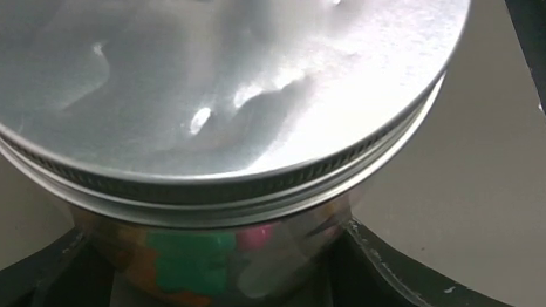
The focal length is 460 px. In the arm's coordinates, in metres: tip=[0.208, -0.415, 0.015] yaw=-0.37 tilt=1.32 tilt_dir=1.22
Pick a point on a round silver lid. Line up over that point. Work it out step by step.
Round silver lid: at (163, 35)
Going straight down, the gripper lands at: (220, 223)
Error right in the image ~ 0.001 m
Error up in the image ~ -0.004 m
Image right, in the arm's axes = (cos(yaw), sin(yaw)) = (cos(-0.37), sin(-0.37)) = (0.932, -0.362)
Image up, in the arm's axes = (-sin(yaw), cos(yaw)) = (0.362, 0.932)
Move = error right * image right + error up * image up = 0.001 * (0.932, -0.362) + (-0.004) * (0.362, 0.932) = (-0.001, -0.004) m
Goal = tip + move = (0.208, -0.415) + (-0.001, -0.004) = (0.207, -0.419) m
Distance to move = sqrt((-0.001)**2 + (-0.004)**2) = 0.004 m
Lined up already (within 0.02 m)? 0.004 < 0.02, so yes
